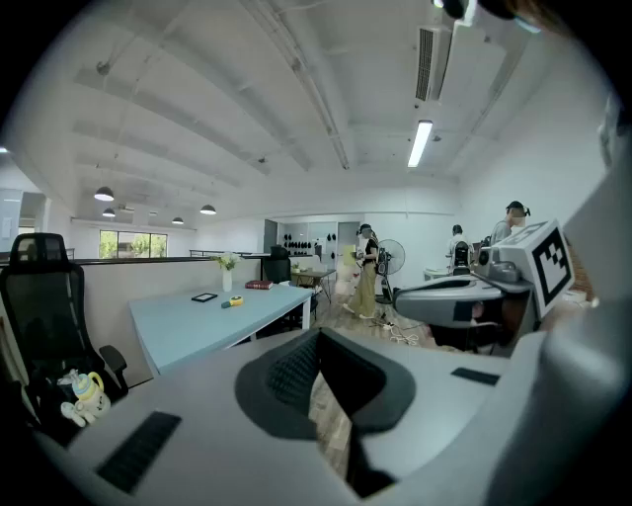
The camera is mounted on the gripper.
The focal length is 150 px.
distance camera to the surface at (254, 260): 1.73m
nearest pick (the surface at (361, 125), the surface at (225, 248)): the surface at (361, 125)
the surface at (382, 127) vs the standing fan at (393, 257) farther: the standing fan at (393, 257)
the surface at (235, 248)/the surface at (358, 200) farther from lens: the surface at (235, 248)
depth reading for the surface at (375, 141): 2.58m
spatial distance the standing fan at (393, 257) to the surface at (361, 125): 2.79m
